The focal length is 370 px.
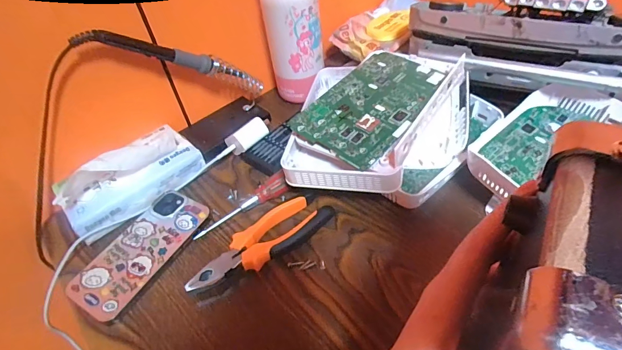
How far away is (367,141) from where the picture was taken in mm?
361

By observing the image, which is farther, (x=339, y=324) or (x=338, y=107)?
(x=338, y=107)

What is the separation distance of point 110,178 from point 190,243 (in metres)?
0.12

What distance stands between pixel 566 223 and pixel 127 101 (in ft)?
1.48

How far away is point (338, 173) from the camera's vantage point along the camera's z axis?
35.3 cm

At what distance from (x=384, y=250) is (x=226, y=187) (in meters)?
0.20

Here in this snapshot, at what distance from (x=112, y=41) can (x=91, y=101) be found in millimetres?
76

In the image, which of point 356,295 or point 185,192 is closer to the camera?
point 356,295

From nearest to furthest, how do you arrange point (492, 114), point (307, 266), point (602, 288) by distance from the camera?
point (602, 288) < point (307, 266) < point (492, 114)

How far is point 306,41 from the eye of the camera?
0.47m

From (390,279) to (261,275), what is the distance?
0.12 meters

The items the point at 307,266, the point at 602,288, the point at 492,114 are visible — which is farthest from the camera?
the point at 492,114

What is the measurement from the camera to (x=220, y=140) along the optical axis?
47.9 centimetres

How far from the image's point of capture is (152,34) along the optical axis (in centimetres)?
41.3

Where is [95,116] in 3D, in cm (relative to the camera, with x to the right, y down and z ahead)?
(-24.2, -6.5, 41.0)

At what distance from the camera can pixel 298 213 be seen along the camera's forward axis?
0.40 metres

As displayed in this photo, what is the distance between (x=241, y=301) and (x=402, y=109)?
0.25 m

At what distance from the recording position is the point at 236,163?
464mm

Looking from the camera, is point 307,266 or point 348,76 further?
point 348,76

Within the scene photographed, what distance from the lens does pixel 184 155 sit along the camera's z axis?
1.401 ft

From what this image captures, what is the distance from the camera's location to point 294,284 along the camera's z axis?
0.34m

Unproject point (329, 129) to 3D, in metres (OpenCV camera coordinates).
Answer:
(0.019, -0.046, 0.376)

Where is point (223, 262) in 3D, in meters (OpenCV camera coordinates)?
(-0.084, 0.084, 0.349)
